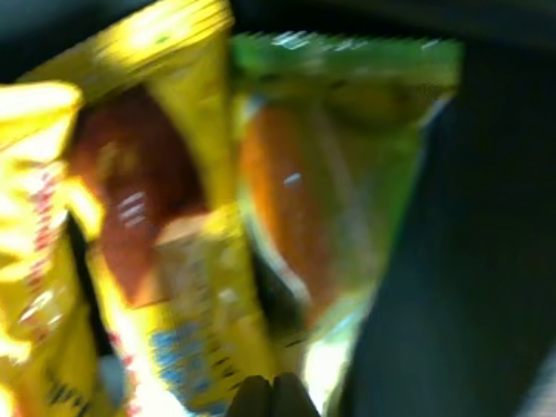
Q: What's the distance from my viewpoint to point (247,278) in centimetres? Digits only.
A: 11.7
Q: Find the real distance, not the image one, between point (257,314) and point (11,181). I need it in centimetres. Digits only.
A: 6.1
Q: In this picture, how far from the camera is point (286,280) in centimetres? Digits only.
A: 11.9
